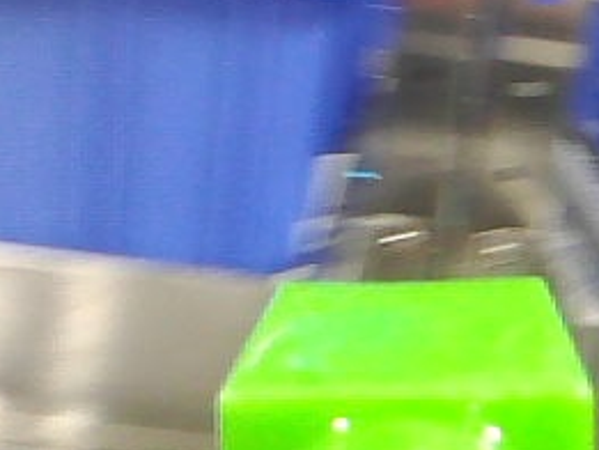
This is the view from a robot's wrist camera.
point (x=102, y=274) observed depth: 21.1 in
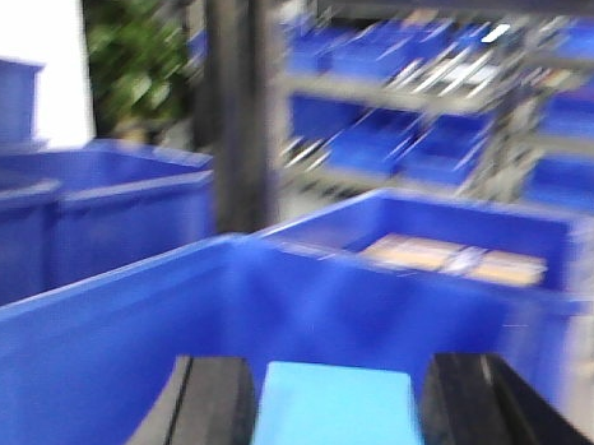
the bin wall at (x=80, y=366) observed depth: 19.1 in
